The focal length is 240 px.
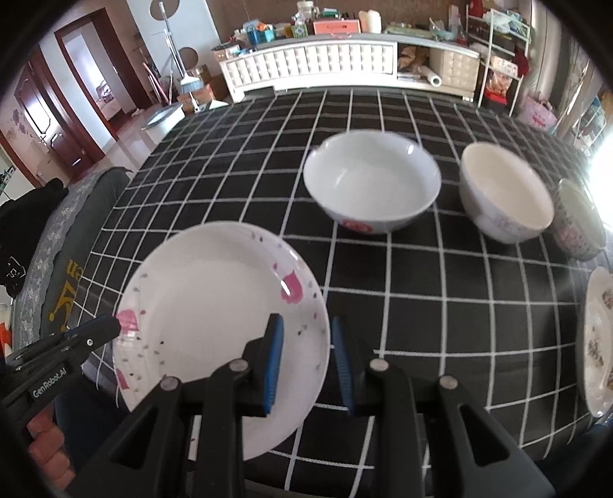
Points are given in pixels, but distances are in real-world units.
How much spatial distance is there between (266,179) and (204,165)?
126 millimetres

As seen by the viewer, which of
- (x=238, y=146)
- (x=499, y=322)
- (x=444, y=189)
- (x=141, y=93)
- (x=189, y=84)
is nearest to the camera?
(x=499, y=322)

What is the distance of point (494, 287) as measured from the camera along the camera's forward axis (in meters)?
0.16

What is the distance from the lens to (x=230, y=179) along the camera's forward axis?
0.927 ft

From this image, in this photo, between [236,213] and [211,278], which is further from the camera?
[236,213]

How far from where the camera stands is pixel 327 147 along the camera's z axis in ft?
0.66

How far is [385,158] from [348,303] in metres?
0.14

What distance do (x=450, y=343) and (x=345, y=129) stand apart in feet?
0.98

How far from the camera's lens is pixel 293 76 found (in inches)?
47.31

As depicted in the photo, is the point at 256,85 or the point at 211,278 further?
the point at 256,85

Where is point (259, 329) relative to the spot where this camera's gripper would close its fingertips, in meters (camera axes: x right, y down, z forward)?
(-0.036, 0.014, 0.034)

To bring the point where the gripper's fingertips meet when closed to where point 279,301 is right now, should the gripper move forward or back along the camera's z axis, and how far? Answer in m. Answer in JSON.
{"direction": "forward", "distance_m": 0.040}

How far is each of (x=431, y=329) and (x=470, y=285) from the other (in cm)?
5.7

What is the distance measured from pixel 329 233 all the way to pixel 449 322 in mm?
134

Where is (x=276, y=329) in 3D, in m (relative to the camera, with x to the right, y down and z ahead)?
(-0.014, 0.031, 0.100)

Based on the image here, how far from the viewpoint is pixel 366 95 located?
1.154ft

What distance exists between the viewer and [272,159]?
287mm

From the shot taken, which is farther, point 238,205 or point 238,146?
point 238,146

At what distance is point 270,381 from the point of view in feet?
0.24

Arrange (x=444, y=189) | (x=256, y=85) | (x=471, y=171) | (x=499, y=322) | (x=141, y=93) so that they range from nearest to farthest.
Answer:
(x=499, y=322) → (x=471, y=171) → (x=444, y=189) → (x=256, y=85) → (x=141, y=93)

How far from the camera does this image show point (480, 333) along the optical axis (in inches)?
5.89

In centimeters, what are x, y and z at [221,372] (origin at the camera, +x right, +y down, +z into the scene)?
(-2.9, 3.8, 6.8)

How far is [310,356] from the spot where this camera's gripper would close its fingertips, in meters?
0.02

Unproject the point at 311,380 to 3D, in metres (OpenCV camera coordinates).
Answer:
(0.002, 0.069, 0.122)

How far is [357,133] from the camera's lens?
0.20 metres

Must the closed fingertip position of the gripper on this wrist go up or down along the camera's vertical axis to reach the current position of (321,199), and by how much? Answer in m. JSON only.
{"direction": "up", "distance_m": 0.081}

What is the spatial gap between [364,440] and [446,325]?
0.362 ft
